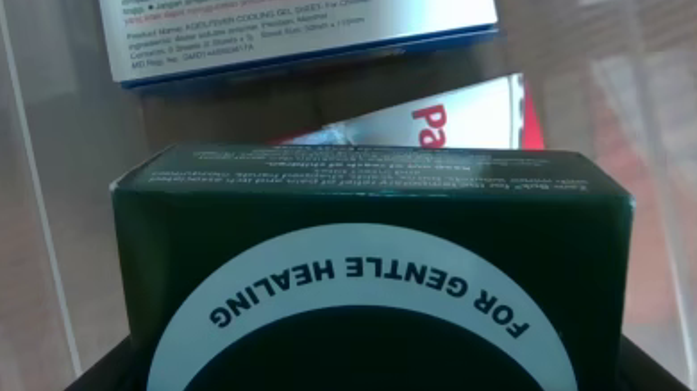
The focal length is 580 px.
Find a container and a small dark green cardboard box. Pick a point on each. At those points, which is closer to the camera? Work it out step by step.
Container: pixel (649, 45), depth ≈ 18.5 cm
Small dark green cardboard box: pixel (376, 286), depth ≈ 6.9 cm
Comparison: 6.9 < 18.5
Answer: small dark green cardboard box
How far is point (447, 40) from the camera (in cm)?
15.3
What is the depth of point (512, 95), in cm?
14.9
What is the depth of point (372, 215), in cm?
6.8
